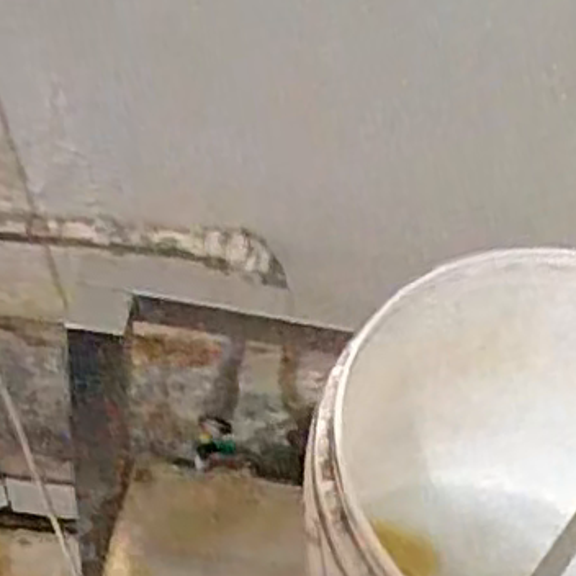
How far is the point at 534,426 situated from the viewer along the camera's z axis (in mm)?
772

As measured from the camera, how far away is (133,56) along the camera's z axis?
1.035 m

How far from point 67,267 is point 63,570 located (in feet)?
1.839

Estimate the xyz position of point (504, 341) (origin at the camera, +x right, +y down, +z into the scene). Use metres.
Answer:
(0.149, 0.037, 0.716)

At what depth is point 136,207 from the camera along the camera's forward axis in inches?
45.55

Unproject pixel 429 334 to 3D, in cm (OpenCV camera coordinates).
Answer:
(9.6, 3.2, 71.0)

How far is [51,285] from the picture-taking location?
1229 millimetres

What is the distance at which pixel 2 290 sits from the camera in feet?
4.071

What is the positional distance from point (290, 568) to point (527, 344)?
0.277 m

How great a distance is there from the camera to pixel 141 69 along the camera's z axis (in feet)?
3.440

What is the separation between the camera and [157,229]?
1169 millimetres

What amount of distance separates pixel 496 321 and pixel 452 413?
0.101 metres

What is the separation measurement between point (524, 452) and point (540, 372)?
3.35 inches

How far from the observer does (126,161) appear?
1127 mm

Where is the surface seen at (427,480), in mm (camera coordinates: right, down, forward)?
(112, 153, 816)

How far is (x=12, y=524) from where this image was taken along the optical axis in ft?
5.056
